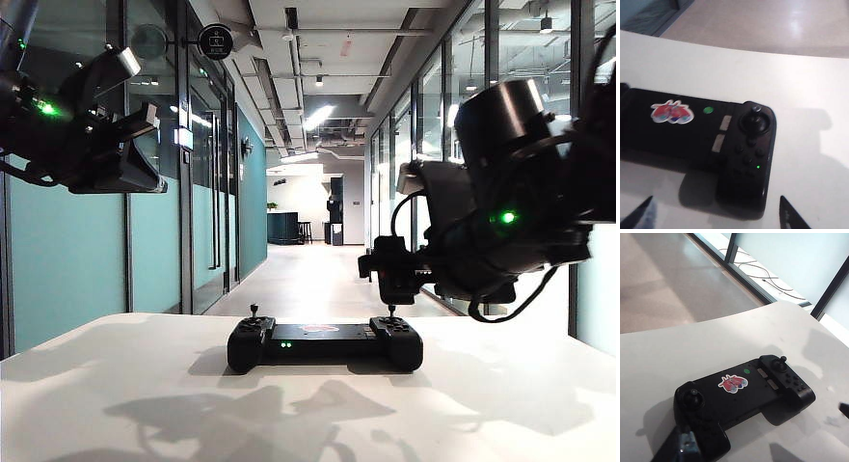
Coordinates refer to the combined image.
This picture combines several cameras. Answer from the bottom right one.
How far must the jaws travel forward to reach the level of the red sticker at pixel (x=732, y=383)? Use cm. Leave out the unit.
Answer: 21.5
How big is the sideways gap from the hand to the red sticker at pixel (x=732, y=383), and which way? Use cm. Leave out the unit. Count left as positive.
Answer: -5.5
